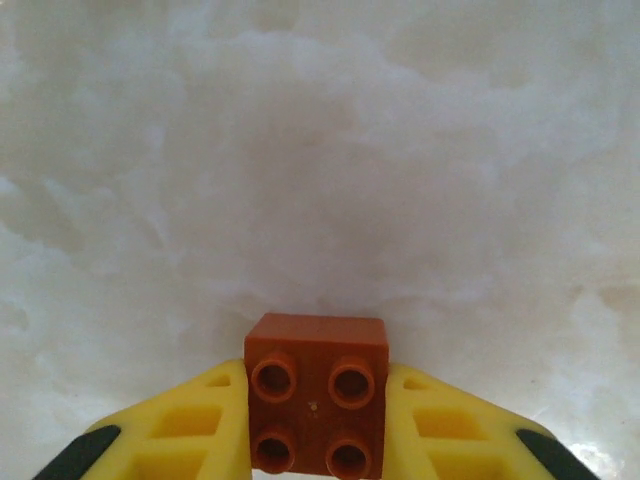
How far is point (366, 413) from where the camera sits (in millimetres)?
84

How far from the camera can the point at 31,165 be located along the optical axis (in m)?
0.108

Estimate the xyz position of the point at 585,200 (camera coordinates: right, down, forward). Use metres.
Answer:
(0.066, -0.010, 0.095)

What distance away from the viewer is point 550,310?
98 millimetres

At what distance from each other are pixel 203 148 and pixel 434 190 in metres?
0.060

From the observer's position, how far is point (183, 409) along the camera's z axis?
71 mm

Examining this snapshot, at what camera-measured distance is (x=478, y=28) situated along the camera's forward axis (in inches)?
3.69

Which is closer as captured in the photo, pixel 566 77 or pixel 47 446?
pixel 566 77

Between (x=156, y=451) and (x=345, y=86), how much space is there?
87 mm

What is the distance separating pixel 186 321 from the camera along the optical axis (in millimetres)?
108

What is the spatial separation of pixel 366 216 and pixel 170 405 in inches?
2.41

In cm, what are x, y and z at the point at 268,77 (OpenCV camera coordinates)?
(-1.1, -4.2, 10.0)

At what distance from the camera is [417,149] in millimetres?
98

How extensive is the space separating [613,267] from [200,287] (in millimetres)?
105

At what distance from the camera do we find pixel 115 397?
4.40 inches

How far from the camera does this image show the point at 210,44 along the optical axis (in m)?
0.101

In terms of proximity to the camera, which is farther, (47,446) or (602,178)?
(47,446)

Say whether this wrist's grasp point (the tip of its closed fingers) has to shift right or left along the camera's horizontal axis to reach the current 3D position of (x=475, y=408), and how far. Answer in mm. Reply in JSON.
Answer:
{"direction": "right", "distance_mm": 28}

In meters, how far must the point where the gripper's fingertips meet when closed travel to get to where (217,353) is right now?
0.031

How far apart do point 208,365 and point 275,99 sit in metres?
0.073

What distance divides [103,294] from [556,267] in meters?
0.120

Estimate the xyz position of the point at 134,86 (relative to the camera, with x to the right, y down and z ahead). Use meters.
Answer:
(-0.047, -0.042, 0.104)

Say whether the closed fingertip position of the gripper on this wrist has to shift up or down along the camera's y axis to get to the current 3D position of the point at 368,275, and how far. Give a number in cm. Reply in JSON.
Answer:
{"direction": "up", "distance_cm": 2.6}

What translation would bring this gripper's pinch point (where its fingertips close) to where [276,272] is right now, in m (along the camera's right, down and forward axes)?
(-0.010, -0.027, 0.010)
